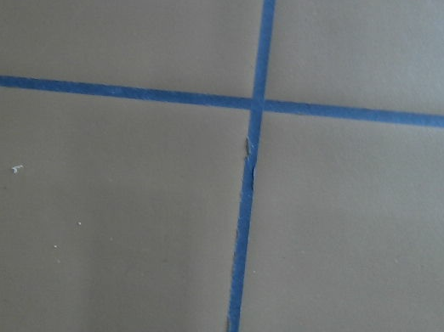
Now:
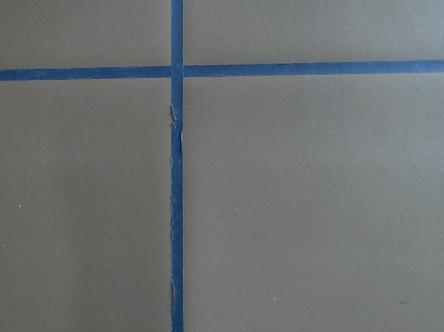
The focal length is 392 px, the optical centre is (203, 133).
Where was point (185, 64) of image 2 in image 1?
[266, 98]
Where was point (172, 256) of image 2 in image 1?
[231, 291]
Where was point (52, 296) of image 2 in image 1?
[104, 318]
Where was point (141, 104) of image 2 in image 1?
[216, 134]
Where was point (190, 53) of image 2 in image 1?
[273, 87]
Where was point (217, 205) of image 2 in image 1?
[283, 245]
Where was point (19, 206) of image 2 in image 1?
[79, 223]
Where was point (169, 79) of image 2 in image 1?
[248, 111]
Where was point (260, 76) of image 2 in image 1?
[343, 119]
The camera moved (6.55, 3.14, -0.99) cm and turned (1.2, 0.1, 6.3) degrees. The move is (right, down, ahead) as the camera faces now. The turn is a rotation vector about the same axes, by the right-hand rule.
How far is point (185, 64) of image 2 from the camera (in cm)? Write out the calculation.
Match in image 1: (266, 98)
Lens distortion: small
Without the rotation = (266, 98) rotated by (-1.2, -0.1, -6.3) degrees = (261, 100)
Parallax in x = 261 - 185 = 76 px
Pixels from centre = 261 - 203 = 58 px
Depth = (focal length * move right - pixels from centre * move ahead) / parallax = (392 * 6.55 - 58 * (-0.99)) / 76 = (2567.6 - (-57.42)) / 76 = 2625.02 / 76 = 34.5 cm
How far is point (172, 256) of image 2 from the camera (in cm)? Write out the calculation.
Match in image 1: (231, 291)
Lens distortion: small
Without the rotation = (231, 291) rotated by (-1.2, -0.1, -6.3) degrees = (248, 297)
Parallax in x = 248 - 172 = 76 px
Pixels from centre = 248 - 203 = 45 px
Depth = (focal length * move right - pixels from centre * move ahead) / parallax = (392 * 6.55 - 45 * (-0.99)) / 76 = (2567.6 - (-44.55)) / 76 = 2612.15 / 76 = 34.4 cm
